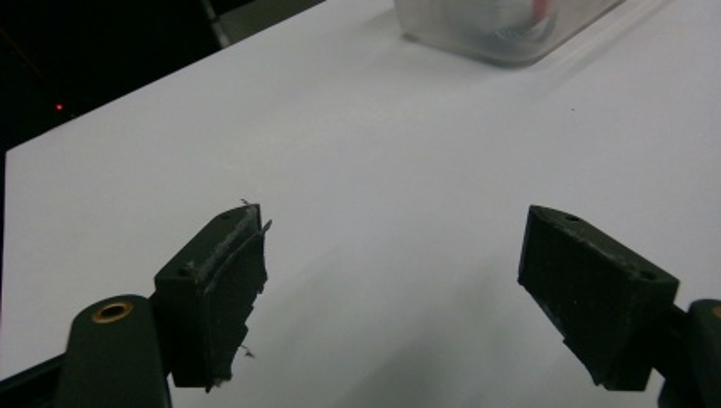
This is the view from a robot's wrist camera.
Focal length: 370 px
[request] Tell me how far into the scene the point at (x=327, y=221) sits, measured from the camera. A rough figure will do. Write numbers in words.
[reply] Nineteen centimetres
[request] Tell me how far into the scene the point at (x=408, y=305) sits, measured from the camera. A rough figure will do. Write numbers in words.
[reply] Fifteen centimetres
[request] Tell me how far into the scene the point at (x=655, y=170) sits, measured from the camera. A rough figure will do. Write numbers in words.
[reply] Seventeen centimetres
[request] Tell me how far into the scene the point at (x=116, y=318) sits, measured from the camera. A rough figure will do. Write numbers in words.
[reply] Six centimetres
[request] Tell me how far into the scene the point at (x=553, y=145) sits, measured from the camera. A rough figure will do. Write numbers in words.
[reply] Nineteen centimetres
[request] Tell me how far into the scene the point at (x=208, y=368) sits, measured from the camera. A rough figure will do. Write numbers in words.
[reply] Seven centimetres
